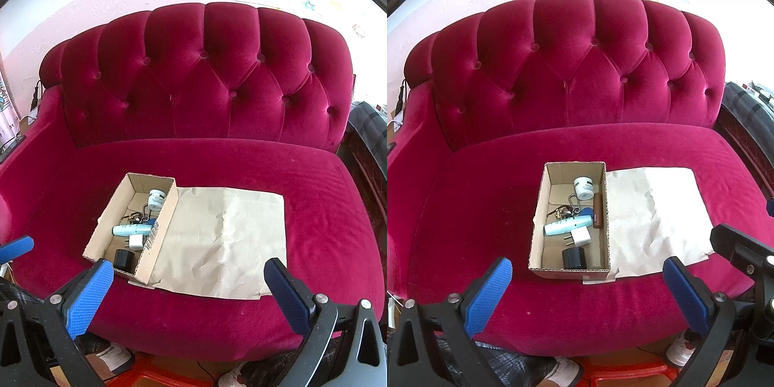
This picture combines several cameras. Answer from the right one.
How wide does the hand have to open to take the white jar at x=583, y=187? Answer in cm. ~3.6 centimeters.
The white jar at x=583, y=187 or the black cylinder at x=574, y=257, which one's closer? The black cylinder.
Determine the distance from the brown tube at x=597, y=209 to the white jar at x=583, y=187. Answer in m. ~0.049 meters.
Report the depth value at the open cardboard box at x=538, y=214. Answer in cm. ~28.1 centimeters.
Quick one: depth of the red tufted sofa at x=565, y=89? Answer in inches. ~17.2 inches.
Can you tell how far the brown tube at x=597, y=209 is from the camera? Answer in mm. ~332 millimeters.
